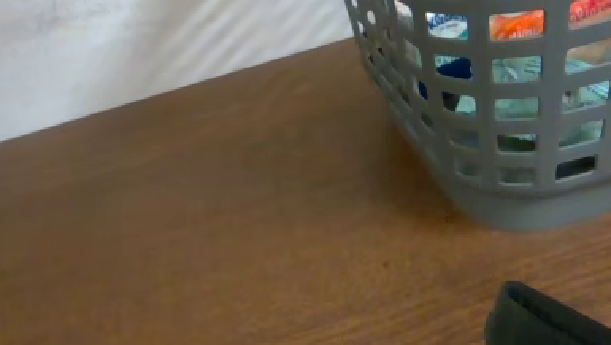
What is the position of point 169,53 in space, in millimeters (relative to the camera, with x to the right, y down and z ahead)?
(-162, -141, 590)

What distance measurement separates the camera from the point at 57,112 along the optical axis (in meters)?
0.60

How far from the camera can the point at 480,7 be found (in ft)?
0.75

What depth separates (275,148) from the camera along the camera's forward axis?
17.97 inches

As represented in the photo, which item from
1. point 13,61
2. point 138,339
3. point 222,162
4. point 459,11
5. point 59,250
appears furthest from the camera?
point 13,61

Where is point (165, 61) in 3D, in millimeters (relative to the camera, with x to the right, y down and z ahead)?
(-167, -133, 594)

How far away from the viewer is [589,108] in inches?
10.54

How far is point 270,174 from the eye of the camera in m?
0.43

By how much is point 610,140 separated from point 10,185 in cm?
50.9

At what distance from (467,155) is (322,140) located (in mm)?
167

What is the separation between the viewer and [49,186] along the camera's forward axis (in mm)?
484

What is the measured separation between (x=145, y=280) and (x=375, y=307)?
0.519ft

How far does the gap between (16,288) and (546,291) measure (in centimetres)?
35.3

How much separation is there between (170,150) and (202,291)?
197mm

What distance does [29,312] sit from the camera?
1.145 feet

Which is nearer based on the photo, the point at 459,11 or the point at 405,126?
the point at 459,11

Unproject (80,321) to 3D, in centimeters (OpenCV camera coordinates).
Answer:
(-15.0, 9.9, 33.4)

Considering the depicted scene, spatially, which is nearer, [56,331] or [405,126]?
[56,331]

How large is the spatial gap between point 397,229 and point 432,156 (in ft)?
0.18

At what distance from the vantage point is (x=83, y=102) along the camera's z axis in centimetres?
59.9

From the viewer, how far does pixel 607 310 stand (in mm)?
278

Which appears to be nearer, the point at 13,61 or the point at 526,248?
the point at 526,248

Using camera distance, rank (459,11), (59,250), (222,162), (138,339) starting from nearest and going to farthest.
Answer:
(459,11)
(138,339)
(59,250)
(222,162)
